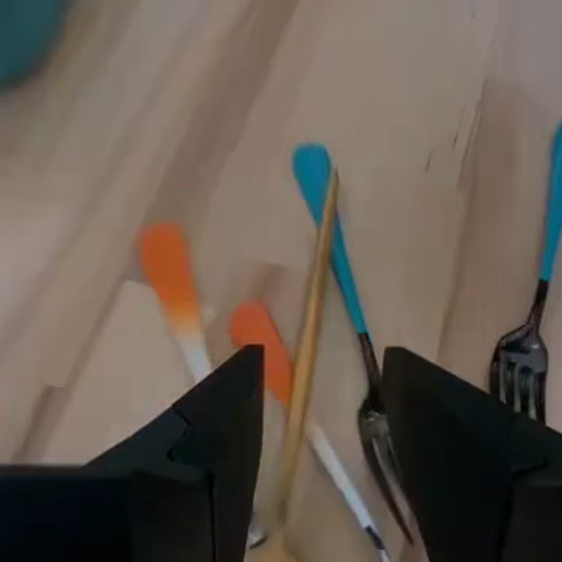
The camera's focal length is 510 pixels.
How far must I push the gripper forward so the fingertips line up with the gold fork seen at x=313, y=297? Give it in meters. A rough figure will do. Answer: 0.10 m
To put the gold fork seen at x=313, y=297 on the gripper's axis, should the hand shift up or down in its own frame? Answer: down
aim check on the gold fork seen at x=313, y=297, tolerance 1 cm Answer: nope
